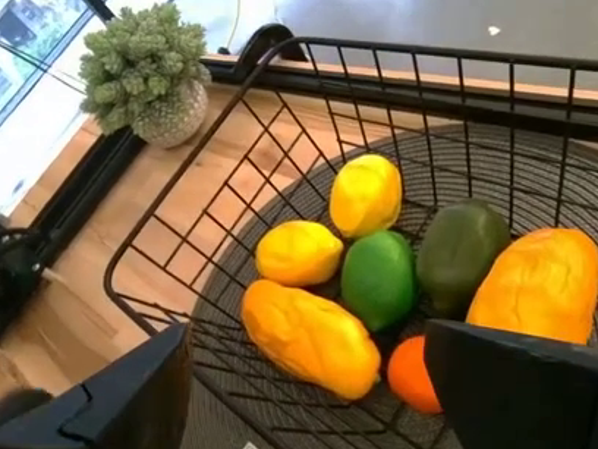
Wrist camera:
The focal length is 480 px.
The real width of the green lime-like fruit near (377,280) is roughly 5 cm.
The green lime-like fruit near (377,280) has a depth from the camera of 31 cm.
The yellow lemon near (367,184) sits 34 cm from the camera.
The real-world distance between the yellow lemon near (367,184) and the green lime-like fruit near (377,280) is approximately 8 cm.
